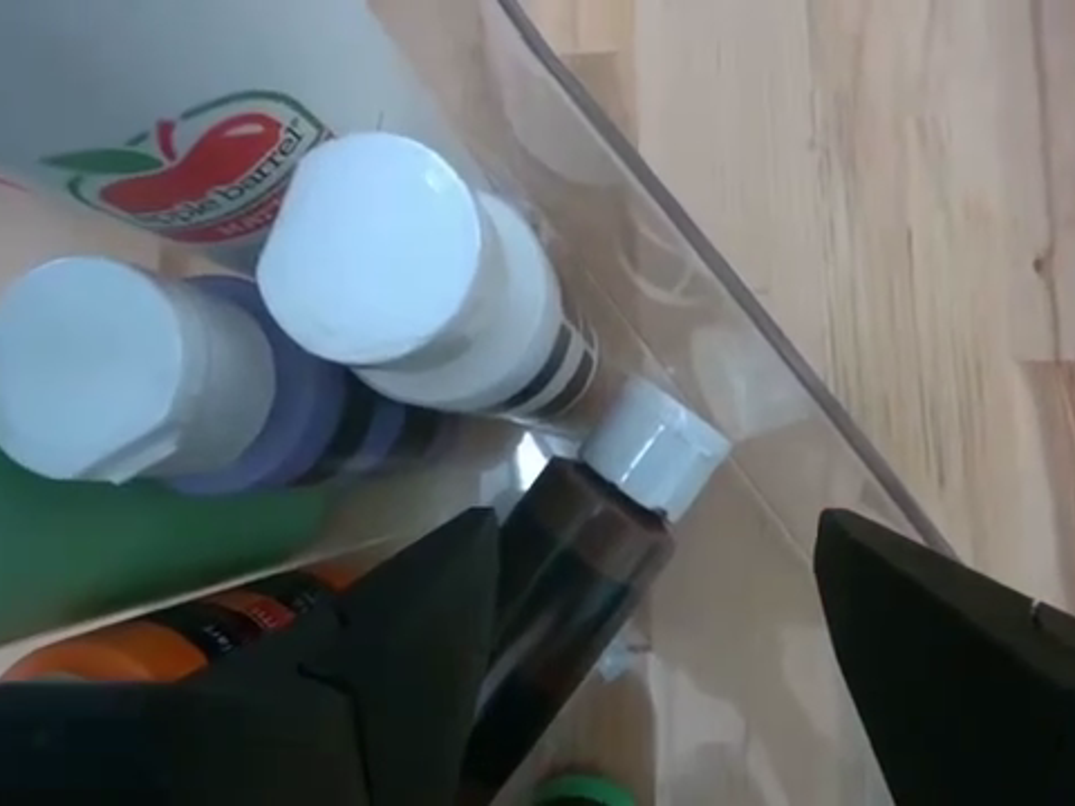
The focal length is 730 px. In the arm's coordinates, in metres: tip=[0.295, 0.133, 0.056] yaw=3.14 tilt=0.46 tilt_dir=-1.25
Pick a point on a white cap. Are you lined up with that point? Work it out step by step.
White cap: at (122, 359)
Spot straight below the gripper: (693, 510)
Gap right in the image ≈ -0.060 m
Gap up in the image ≈ 0.023 m
Image right, in the arm's axes = (cos(yaw), sin(yaw)) = (cos(3.14), sin(3.14)) = (-1.000, 0.002)
Image up, in the arm's axes = (-sin(yaw), cos(yaw)) = (-0.002, -1.000)
Move = gap right · image right + gap up · image up = -0.060 · (-1.000, 0.002) + 0.023 · (-0.002, -1.000) = (0.060, -0.023) m
Target = tip + move = (0.295, 0.133) + (0.060, -0.023) = (0.355, 0.110) m
Length of the move = √(0.060² + (-0.023)²) = 0.064 m
Lined up (within 0.02 m)? 0.064 ≥ 0.02, so no
